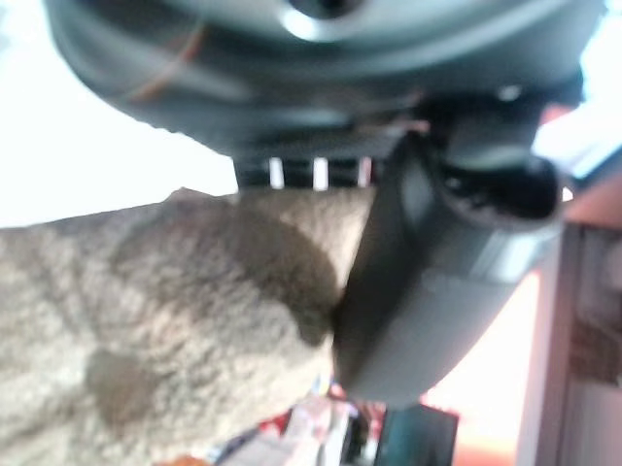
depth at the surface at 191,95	6.2 centimeters
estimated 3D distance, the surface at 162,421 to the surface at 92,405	2.2 centimeters
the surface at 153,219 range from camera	8.8 centimeters
